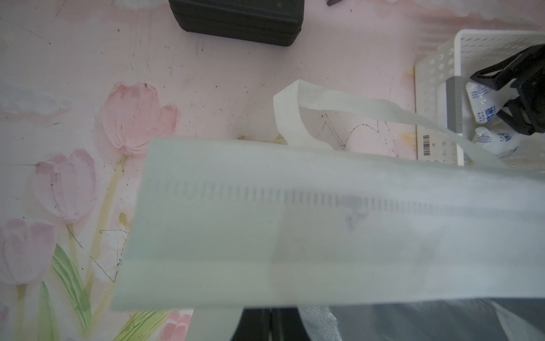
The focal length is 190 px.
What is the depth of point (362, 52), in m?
0.352
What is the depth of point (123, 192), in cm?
29.8
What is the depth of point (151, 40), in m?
0.302
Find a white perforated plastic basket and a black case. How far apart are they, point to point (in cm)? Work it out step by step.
White perforated plastic basket: at (477, 49), depth ≈ 31.9 cm
Black case: at (267, 22), depth ≈ 27.4 cm
Offset in the image plane ≈ 35.2 cm
Depth offset = 31.9 − 27.4 = 4.5 cm
Total distance = √(offset in the image plane² + depth offset²) = √(35.2² + 4.5²) = 35.5 cm
